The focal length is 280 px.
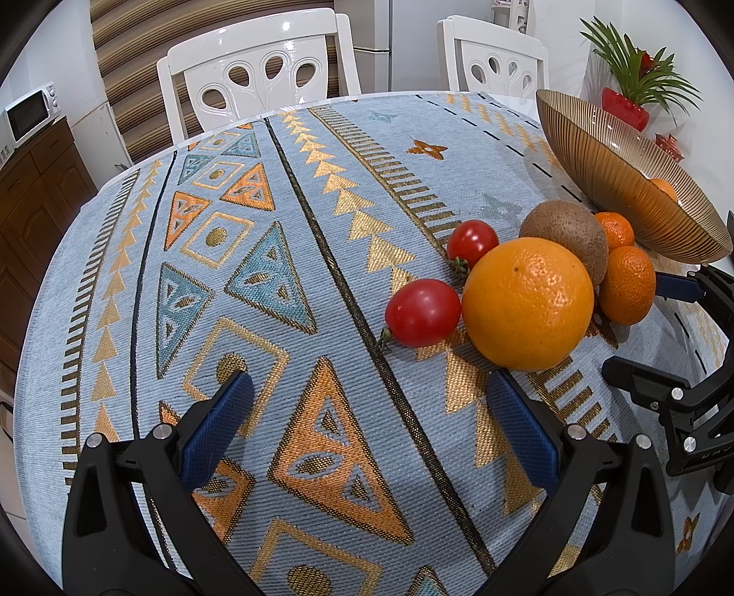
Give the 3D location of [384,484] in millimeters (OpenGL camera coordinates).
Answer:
(7, -72, -90)

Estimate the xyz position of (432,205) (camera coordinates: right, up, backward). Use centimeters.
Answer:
(4.5, 6.1, -18.4)

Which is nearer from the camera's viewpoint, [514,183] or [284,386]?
[284,386]

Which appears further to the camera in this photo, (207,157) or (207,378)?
(207,157)

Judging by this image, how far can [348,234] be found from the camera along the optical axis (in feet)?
0.550

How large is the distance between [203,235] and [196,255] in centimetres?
1.9

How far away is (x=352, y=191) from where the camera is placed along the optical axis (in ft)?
0.638

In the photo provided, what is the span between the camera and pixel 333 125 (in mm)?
274

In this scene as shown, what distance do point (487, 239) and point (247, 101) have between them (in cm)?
50.1

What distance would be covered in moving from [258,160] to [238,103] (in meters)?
0.298

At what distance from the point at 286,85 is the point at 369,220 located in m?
0.437

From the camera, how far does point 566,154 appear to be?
0.167m

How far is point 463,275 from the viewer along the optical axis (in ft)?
0.469

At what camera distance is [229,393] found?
0.090m

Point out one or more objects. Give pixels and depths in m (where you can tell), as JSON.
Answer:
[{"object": "potted plant", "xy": [637, 86]}, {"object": "patterned tablecloth", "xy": [284, 293], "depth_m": 0.143}, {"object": "kiwi", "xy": [567, 234], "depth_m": 0.106}, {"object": "bowl", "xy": [610, 169]}]

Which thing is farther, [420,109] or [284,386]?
[420,109]

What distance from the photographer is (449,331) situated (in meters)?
0.112

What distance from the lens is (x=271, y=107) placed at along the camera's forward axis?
16.43 inches
